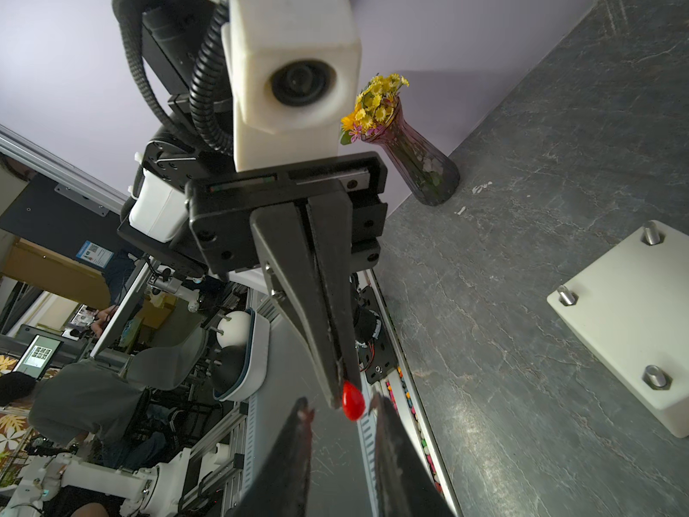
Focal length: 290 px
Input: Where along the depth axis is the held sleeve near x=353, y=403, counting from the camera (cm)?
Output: Roughly 10.2 cm
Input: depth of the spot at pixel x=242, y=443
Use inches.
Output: Roughly 29.8 in
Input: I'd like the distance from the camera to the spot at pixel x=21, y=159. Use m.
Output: Roughly 0.576 m
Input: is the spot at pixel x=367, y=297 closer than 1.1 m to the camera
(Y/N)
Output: Y
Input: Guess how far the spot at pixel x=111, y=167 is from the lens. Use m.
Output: Roughly 0.623 m
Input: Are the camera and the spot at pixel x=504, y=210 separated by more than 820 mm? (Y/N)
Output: N
